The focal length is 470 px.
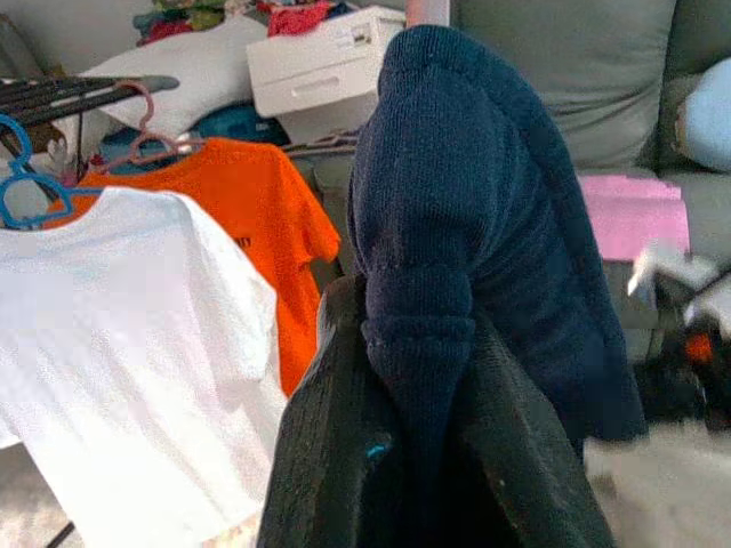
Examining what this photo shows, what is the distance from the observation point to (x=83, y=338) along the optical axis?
65.8 cm

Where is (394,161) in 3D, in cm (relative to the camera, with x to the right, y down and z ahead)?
(0.4, -1.6, 6.8)

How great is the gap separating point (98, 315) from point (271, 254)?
11.64 inches

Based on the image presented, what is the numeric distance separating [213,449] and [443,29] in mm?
830

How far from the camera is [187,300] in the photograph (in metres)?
0.70

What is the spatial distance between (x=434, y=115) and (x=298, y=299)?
865 millimetres

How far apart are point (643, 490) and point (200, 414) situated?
832 mm

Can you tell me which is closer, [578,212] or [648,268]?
[578,212]

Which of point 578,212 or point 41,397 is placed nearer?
point 578,212

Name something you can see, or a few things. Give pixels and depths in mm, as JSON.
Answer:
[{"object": "navy knit", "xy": [456, 206], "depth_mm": 64}]

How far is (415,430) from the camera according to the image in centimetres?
6.1

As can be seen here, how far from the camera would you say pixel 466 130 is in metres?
0.07

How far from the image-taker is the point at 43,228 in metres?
0.61

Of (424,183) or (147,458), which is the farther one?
(147,458)

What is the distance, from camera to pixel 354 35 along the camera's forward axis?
1076 millimetres

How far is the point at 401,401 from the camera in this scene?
62 mm

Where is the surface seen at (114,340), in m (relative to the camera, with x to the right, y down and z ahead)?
(-0.374, 0.101, 0.674)

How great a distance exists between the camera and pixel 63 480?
687mm
